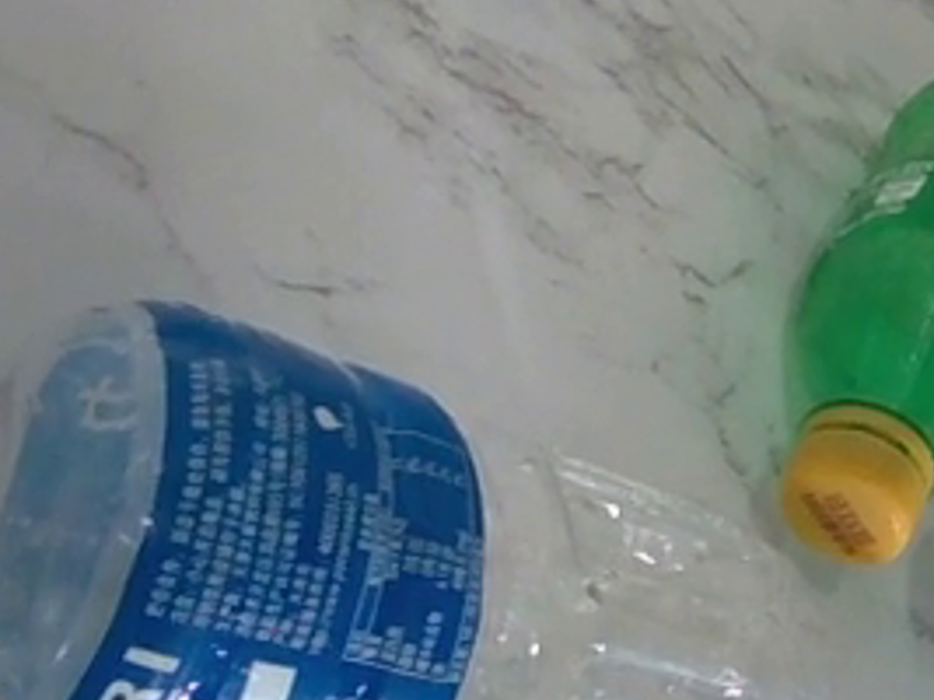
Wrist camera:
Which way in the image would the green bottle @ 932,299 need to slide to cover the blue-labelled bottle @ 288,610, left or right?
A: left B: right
A: left
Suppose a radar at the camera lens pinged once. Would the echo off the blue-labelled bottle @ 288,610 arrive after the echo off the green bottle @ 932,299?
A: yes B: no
B: no
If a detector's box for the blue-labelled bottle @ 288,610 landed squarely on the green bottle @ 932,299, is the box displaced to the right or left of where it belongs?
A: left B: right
B: right
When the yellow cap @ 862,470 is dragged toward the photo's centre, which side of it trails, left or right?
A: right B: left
A: right
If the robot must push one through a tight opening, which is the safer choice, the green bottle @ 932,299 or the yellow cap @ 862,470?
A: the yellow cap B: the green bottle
A: the yellow cap
